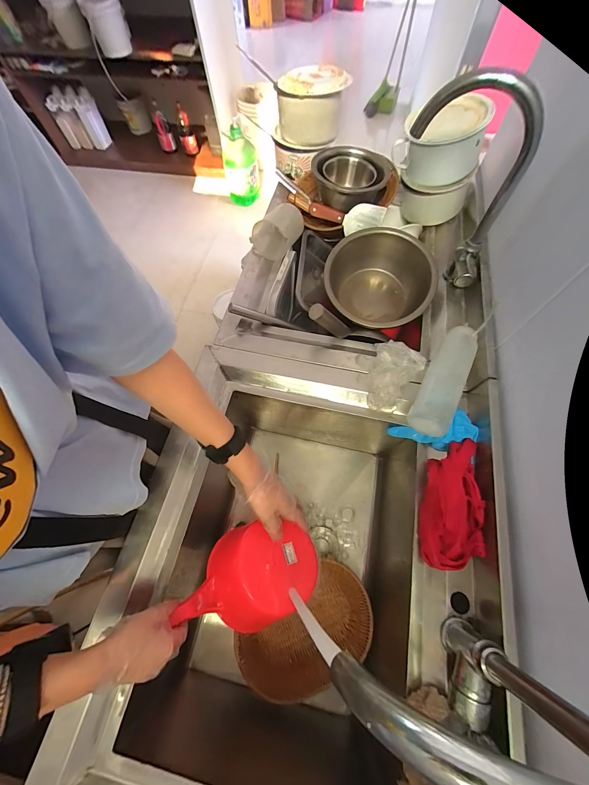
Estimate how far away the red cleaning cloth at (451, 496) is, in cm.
45.8
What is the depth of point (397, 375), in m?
0.545
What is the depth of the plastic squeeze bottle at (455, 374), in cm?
52.8
